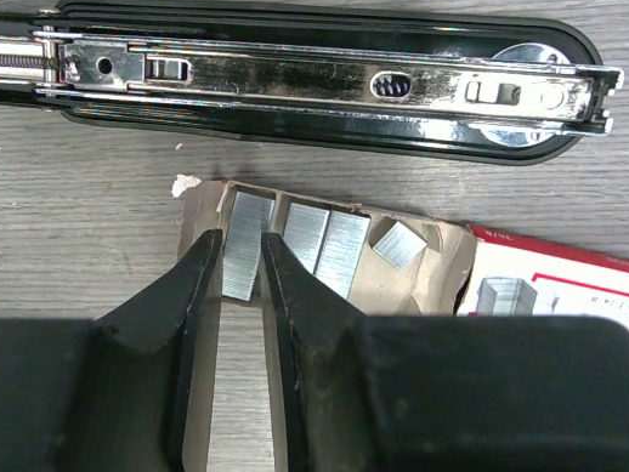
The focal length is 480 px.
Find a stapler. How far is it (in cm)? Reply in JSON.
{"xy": [328, 84], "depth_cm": 11.6}
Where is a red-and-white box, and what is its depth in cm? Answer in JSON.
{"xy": [559, 290], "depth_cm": 14.2}
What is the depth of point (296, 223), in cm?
14.8
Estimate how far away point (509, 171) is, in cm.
14.7
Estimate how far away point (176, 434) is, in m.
0.066
